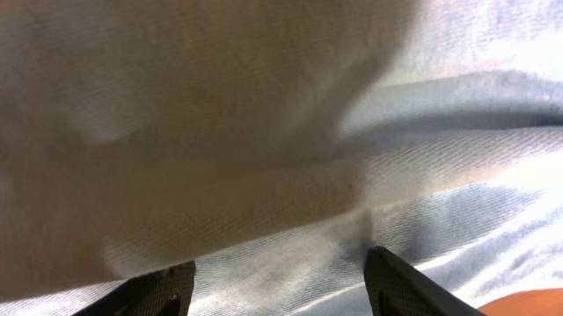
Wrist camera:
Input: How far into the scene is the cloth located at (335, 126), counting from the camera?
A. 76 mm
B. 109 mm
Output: A
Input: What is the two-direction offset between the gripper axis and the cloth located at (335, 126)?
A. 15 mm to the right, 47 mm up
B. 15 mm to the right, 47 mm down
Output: A
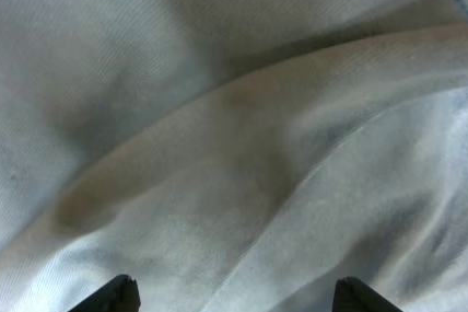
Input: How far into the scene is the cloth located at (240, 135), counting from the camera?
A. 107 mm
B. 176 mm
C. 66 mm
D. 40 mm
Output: A
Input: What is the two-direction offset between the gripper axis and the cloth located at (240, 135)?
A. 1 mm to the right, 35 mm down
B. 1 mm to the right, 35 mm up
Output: B
